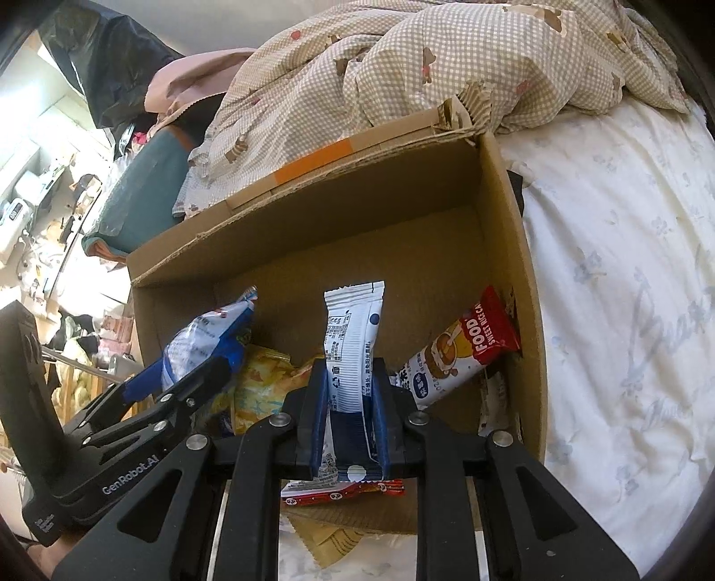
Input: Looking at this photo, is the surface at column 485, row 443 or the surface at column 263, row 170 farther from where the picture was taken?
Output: The surface at column 263, row 170
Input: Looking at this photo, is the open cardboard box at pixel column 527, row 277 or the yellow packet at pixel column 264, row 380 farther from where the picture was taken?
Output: The yellow packet
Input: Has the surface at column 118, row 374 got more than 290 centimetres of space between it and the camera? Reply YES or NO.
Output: NO
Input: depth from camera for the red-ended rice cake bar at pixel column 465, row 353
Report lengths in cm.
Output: 14.0 centimetres
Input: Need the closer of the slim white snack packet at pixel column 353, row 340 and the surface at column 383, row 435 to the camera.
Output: The surface at column 383, row 435
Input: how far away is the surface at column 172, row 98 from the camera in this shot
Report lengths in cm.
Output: 55.1 centimetres
